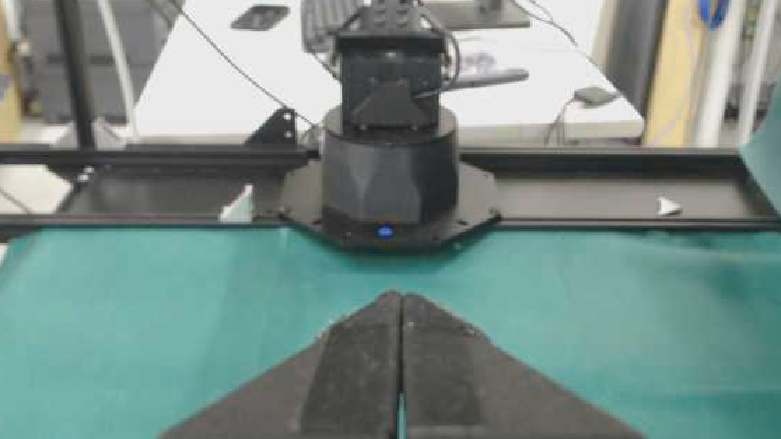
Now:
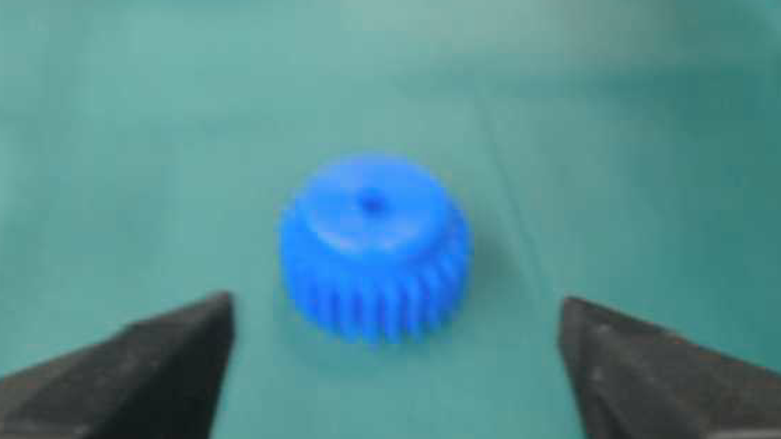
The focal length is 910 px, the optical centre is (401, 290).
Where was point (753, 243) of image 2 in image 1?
out of view
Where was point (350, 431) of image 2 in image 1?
out of view
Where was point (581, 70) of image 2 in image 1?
[693, 390]
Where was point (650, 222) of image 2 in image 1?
out of view
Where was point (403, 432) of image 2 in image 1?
out of view
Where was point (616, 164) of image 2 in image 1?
out of view
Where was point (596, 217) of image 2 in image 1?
out of view
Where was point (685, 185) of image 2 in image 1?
out of view
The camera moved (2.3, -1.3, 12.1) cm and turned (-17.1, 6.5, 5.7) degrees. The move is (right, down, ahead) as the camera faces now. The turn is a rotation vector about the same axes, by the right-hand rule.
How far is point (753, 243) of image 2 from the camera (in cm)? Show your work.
Same point in image 1: out of view, so can't triangulate
Depth by eye ~ 41.9 cm
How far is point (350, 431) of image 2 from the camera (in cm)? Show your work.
Same point in image 1: out of view, so can't triangulate
Depth by eye ~ 34.4 cm
